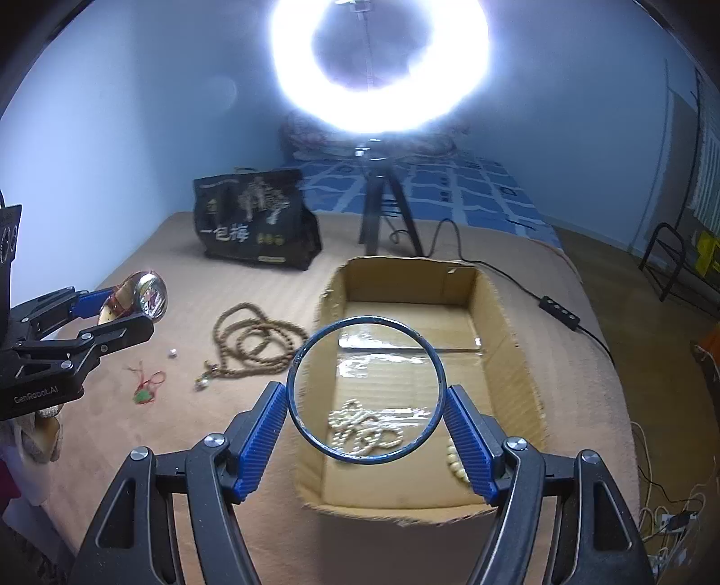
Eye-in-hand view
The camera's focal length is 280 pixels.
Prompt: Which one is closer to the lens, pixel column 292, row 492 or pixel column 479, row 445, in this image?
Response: The nearer one is pixel column 479, row 445.

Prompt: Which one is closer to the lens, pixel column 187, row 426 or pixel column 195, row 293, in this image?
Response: The nearer one is pixel column 187, row 426.

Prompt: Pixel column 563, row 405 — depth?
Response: 232 millimetres from the camera.

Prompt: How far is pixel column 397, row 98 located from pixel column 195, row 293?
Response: roughly 400 millimetres

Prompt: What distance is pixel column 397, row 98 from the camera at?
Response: Its depth is about 248 millimetres.

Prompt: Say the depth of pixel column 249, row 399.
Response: Close to 255 millimetres.

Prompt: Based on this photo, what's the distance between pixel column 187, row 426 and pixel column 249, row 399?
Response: Somewhere around 76 millimetres.

